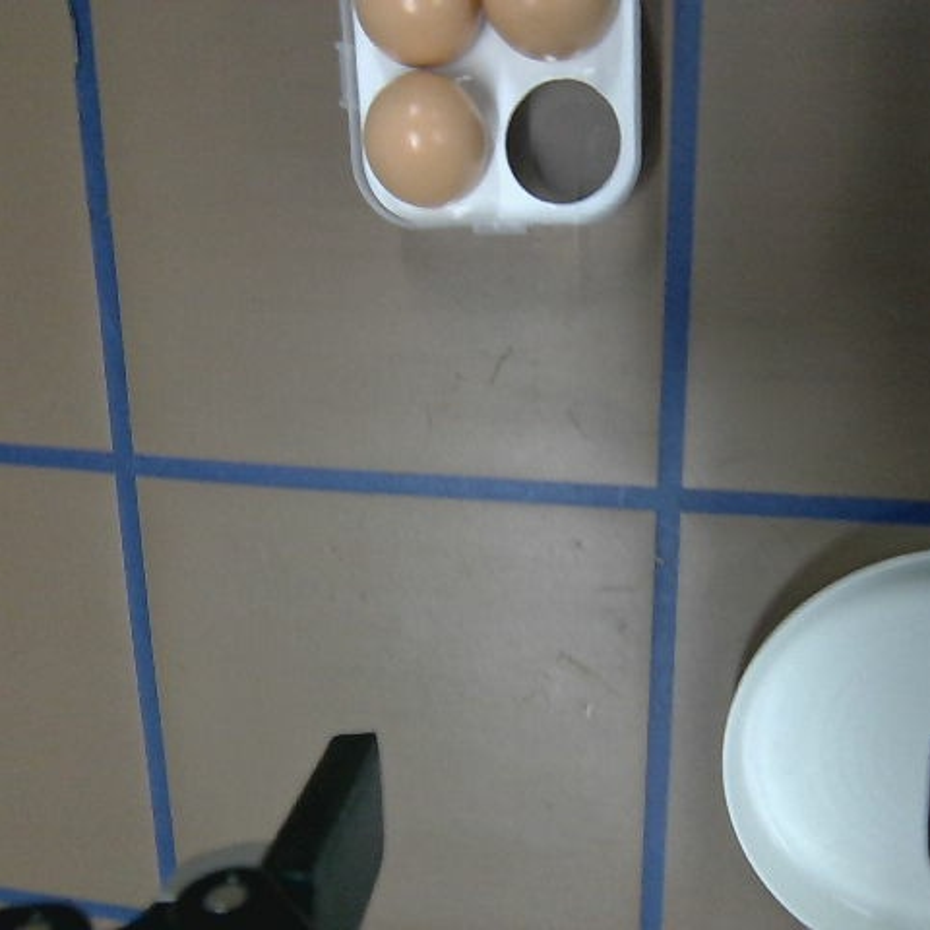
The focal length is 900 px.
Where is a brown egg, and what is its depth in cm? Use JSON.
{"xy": [425, 33], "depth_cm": 28.2}
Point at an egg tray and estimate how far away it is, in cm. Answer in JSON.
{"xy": [493, 72], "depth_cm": 30.4}
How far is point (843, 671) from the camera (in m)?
0.363
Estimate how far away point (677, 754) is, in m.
0.388
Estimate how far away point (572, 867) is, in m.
0.409
